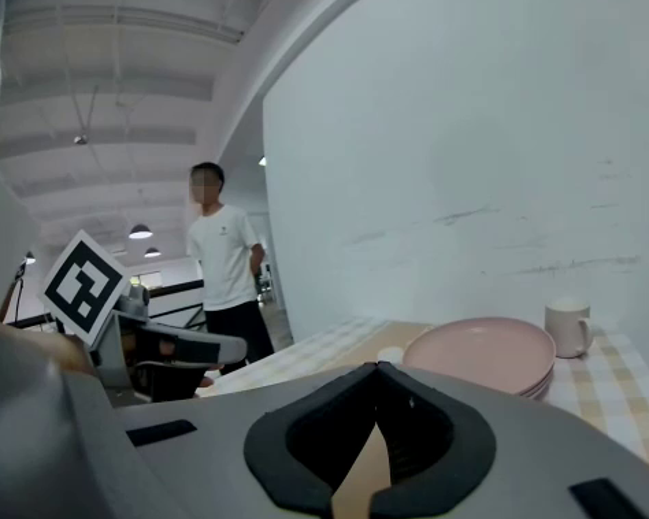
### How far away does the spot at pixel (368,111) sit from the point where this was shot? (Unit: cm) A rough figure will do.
approx. 59 cm

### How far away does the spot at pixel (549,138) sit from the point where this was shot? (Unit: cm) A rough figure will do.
approx. 23 cm

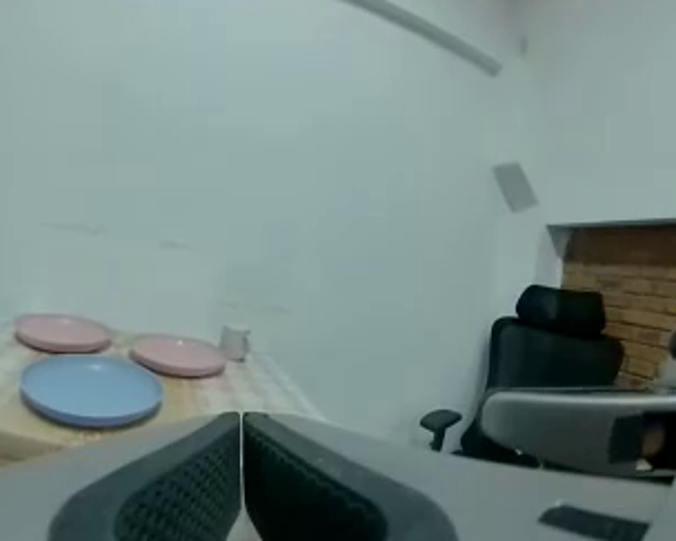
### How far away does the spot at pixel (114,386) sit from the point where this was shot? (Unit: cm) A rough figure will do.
approx. 50 cm

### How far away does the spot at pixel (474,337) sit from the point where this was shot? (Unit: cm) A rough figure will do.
approx. 153 cm

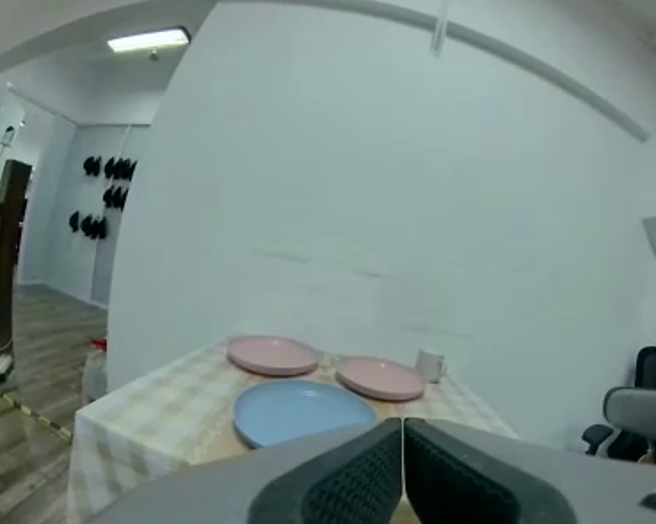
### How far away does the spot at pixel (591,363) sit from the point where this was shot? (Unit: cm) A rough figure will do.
approx. 76 cm

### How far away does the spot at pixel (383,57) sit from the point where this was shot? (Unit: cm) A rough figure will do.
approx. 93 cm

